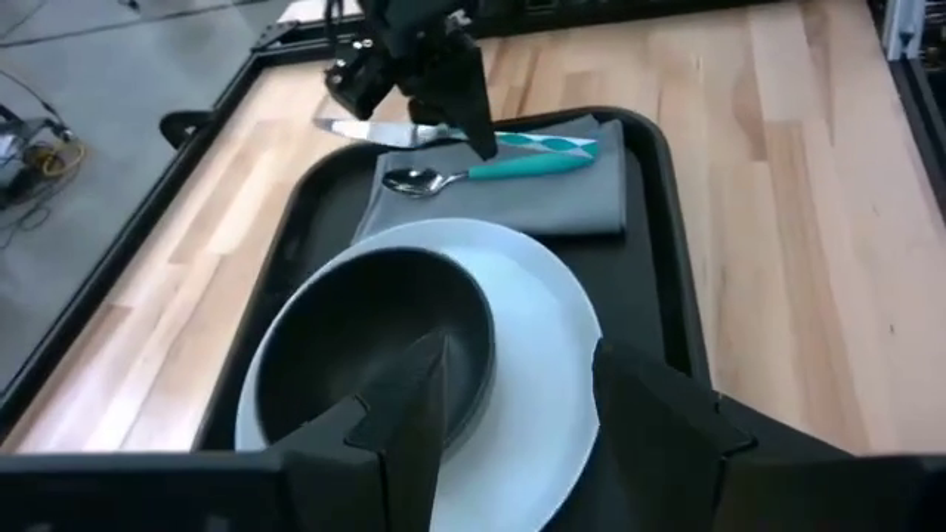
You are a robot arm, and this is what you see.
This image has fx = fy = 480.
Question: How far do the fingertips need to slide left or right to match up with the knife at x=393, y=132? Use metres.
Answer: Left 0.095 m

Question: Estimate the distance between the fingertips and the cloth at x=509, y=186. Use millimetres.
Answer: About 323 mm

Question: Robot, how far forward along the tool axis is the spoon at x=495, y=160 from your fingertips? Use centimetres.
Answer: About 34.4 cm

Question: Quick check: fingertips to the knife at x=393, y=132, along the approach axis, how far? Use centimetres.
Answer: About 39.9 cm

